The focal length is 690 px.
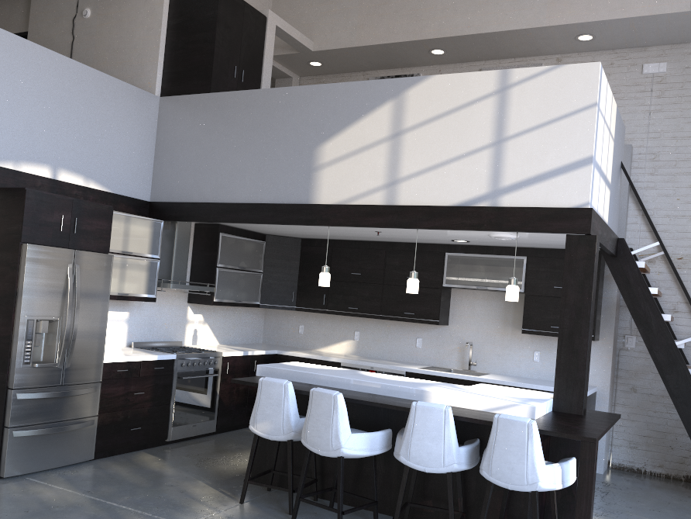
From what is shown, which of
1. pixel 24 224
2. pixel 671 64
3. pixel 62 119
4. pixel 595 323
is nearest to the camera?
pixel 24 224

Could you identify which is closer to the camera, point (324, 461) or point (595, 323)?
point (324, 461)

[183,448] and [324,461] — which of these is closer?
[324,461]

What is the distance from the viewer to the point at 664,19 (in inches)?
273

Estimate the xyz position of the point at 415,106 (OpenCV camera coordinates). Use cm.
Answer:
(59, -129, 587)

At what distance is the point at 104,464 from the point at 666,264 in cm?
592

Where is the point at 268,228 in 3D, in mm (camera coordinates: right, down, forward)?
(-869, -348, 7753)

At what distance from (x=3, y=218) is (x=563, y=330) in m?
4.33

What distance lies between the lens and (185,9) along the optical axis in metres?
7.23

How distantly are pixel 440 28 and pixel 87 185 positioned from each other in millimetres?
4248

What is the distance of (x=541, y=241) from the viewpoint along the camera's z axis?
6652 mm

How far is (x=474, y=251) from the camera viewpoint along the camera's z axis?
24.8 ft

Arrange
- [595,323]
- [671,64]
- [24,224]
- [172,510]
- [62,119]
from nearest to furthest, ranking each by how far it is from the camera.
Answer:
[172,510] < [24,224] < [62,119] < [595,323] < [671,64]

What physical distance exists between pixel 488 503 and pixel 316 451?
1.17 metres

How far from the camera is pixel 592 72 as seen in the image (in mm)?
5223

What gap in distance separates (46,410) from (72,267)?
3.74 feet

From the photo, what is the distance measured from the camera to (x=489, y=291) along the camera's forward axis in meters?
7.78

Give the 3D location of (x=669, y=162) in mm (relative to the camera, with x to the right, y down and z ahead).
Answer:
(3469, -1034, 7422)

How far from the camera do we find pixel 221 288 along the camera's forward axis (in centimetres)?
773

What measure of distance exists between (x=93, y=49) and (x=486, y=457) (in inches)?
244

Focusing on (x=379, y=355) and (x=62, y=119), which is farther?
(x=379, y=355)

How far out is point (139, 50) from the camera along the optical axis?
738 cm

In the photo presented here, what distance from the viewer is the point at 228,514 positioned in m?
4.71
